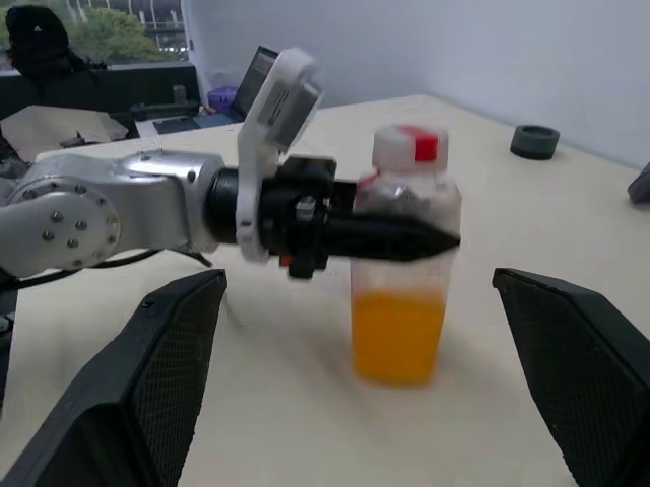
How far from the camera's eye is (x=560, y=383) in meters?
0.076

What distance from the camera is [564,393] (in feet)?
0.246

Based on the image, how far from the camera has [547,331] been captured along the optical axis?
0.080 metres

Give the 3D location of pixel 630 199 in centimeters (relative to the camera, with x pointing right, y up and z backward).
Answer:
(41.3, 6.0, -51.9)

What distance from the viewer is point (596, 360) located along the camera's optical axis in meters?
0.066

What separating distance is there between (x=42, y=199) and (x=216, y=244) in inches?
3.86

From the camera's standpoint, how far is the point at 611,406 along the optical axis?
63mm

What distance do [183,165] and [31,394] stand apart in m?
0.191

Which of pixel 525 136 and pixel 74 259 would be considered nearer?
pixel 74 259

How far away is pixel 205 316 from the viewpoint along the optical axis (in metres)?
0.087

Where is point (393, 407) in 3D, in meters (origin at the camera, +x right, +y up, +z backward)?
(0.051, -0.108, -0.264)

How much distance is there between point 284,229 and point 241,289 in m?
0.147

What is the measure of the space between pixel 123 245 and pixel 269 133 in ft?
0.377

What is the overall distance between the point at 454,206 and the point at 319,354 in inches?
6.04

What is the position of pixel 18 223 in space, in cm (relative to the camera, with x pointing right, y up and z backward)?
(-15.9, 1.1, -21.1)

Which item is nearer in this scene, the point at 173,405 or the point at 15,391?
the point at 173,405

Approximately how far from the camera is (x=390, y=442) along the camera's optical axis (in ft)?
0.803

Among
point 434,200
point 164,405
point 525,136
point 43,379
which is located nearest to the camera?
point 164,405

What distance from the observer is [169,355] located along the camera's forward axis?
2.70 inches

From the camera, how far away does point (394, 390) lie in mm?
275

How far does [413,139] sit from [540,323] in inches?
4.93

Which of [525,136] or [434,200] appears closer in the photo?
[434,200]

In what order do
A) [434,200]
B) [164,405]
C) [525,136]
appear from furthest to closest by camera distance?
[525,136] > [434,200] > [164,405]
